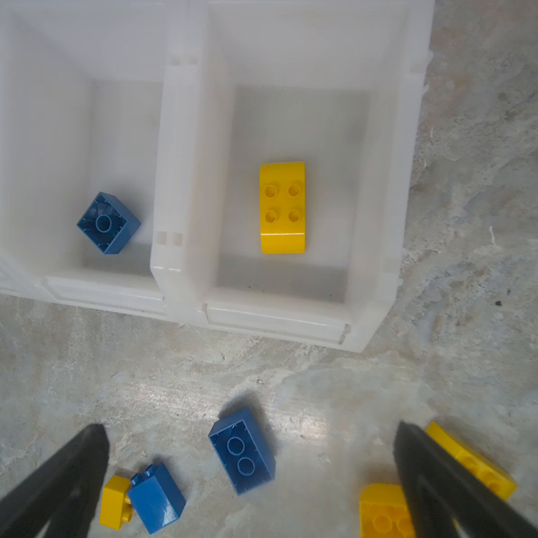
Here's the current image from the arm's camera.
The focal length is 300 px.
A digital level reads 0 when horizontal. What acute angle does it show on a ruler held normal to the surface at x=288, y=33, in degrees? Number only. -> 1
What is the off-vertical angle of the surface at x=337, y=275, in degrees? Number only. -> 88
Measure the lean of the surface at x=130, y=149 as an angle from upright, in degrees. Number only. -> 89
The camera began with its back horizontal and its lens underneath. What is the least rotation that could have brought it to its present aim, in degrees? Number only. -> 7
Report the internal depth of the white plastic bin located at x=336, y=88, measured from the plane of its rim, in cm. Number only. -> 7.9
